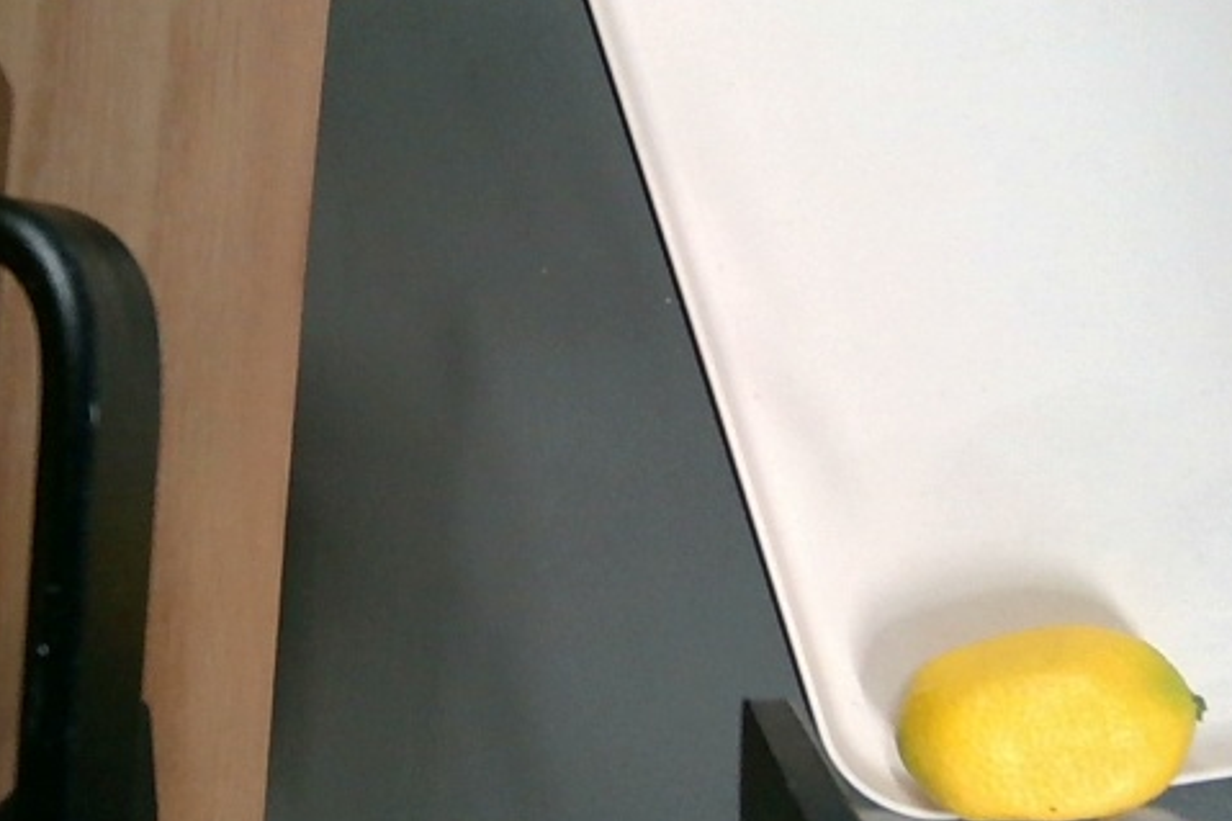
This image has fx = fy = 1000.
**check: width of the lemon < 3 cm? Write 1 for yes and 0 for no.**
0

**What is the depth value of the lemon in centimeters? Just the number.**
27.7

